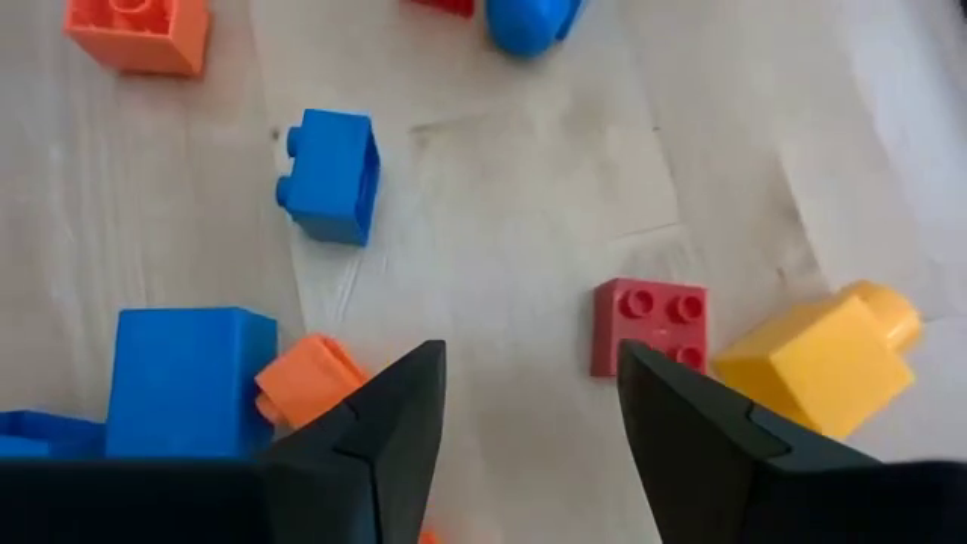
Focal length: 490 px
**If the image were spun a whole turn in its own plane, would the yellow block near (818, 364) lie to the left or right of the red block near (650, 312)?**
right

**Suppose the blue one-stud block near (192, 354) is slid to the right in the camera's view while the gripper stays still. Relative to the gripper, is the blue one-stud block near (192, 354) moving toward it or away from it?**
toward it

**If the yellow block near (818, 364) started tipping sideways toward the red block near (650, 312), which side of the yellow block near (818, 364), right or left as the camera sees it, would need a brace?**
left

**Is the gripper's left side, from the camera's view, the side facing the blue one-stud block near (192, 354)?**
yes

